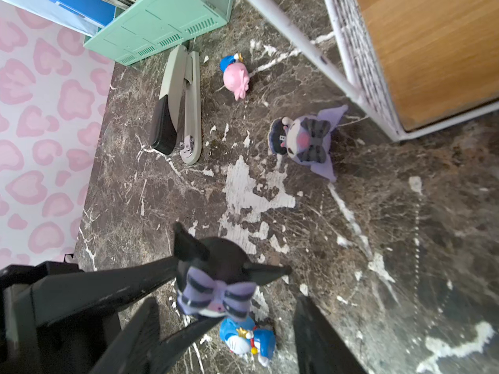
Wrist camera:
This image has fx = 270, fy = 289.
> To stop the stapler at <181, 71> from being pushed sideways into the purple-hooded tiny toy at <300, 139>, which side of the stapler at <181, 71> should a stopper go on, right or left, as the camera sees it? Return JSON.
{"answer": "right"}
> If the gripper moved sideways into the stapler at <181, 71>, which side of the gripper, left or right, would trail behind the contact, as the camera sees it? Return JSON.
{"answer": "right"}
> Cropping slivers off the image's lower edge, which object is lost sooner, the purple-hooded tiny toy at <300, 139> or the stapler at <181, 71>? Return JSON.
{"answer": "the purple-hooded tiny toy"}
> If a horizontal line sweeps up the photo from its bottom edge, which would it touch first, the stapler at <181, 71> or the purple-hooded tiny toy at <300, 139>? Return JSON.
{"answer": "the purple-hooded tiny toy"}
> Suppose you list the objects from nearest to farthest relative to the camera. Is the stapler at <181, 71> listed earlier than the purple-hooded tiny toy at <300, 139>? Return JSON.
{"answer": "no"}
